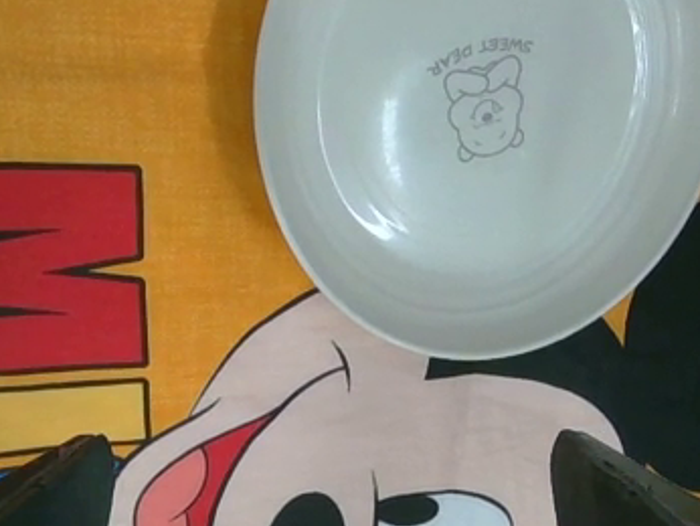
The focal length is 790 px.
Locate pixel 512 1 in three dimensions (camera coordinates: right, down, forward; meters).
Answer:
(0.061, -0.098, 0.313)

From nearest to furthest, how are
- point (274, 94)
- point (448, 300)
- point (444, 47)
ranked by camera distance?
point (274, 94)
point (444, 47)
point (448, 300)

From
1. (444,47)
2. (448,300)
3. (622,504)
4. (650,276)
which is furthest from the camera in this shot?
(650,276)

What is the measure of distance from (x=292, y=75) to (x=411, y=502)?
0.196 meters

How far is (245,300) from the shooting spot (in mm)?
306

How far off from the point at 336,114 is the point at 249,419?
0.125 m

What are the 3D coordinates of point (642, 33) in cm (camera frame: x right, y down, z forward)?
(11.8, -9.2, 33.5)

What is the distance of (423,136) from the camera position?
1.028 feet

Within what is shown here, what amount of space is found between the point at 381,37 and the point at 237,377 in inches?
5.48

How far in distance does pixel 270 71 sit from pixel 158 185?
0.056 meters

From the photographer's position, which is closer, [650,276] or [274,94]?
[274,94]

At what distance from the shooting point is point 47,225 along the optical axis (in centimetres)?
27.2

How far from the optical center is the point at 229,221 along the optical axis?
29.5 centimetres

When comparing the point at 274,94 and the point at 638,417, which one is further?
the point at 638,417

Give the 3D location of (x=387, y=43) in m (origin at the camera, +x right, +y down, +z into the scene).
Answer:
(0.013, -0.079, 0.298)

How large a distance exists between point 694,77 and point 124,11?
227mm

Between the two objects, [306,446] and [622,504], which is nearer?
[622,504]

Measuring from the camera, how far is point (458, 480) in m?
0.362

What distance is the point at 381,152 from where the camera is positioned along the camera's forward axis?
1.009 ft

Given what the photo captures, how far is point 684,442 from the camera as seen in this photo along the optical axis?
41.2 cm

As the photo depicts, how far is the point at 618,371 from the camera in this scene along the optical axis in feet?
1.257

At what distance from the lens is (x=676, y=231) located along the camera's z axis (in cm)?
34.1

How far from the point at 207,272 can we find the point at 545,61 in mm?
157
